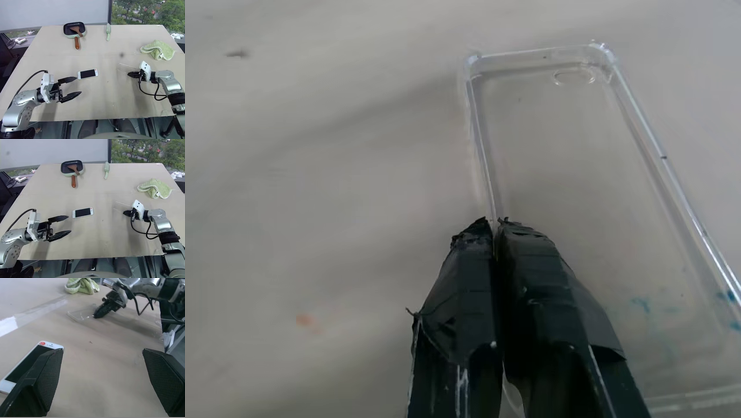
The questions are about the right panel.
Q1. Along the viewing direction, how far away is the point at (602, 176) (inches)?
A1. 4.2

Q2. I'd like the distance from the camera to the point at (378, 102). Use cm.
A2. 12.2

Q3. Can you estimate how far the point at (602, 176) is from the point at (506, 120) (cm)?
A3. 3.6

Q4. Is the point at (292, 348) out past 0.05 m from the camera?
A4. yes

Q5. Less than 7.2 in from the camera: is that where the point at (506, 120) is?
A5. yes

